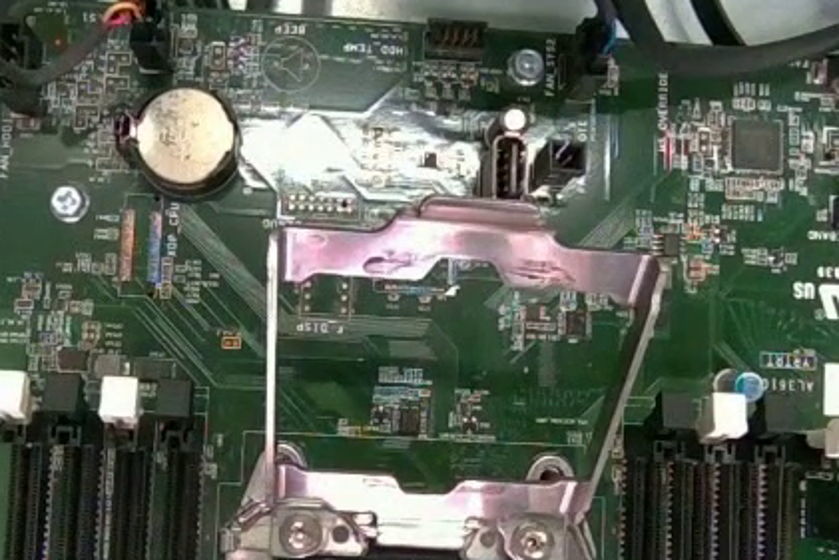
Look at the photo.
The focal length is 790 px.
[request] Is the green circuit board near (445, 379) positioned on the right or on the left of the chip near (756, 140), as seen in the image? Answer in JSON.
[reply] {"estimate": "left"}
[request] In the picture, does the path from the chip to the green circuit board near (445, 379) go down or up? Answer in JSON.
[reply] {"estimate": "down"}
